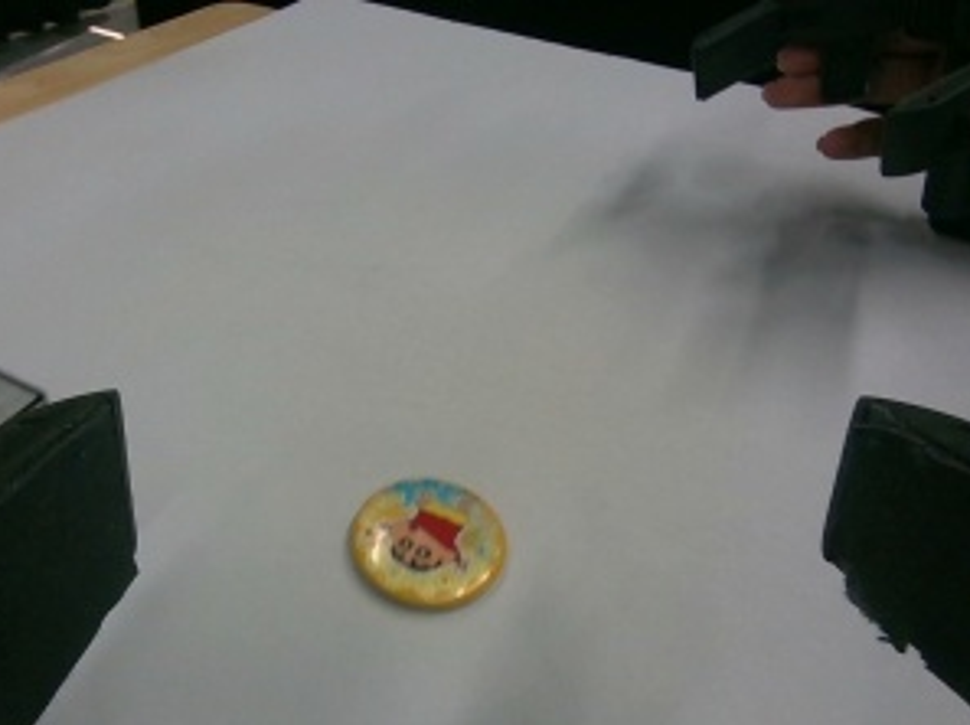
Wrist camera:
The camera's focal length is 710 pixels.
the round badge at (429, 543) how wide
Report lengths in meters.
Looks like 0.044 meters.
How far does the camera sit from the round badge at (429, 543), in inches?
That's 7.9 inches.
